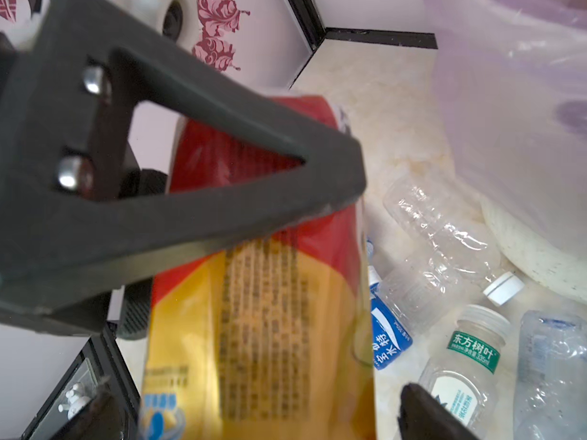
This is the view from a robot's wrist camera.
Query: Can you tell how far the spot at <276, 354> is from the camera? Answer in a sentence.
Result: In this image, the depth of the spot at <276, 354> is roughly 6.5 cm.
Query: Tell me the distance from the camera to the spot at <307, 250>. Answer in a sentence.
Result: By my estimate, the spot at <307, 250> is 7.5 cm from the camera.
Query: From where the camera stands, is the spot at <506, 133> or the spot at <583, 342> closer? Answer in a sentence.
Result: Comparing how far the spot at <506, 133> and the spot at <583, 342> are from the camera, the nearer is the spot at <506, 133>.
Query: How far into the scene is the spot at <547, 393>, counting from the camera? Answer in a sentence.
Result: By my estimate, the spot at <547, 393> is 28.0 cm from the camera.
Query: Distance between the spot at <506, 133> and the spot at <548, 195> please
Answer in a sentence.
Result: The distance separating the spot at <506, 133> and the spot at <548, 195> is roughly 3.5 cm.
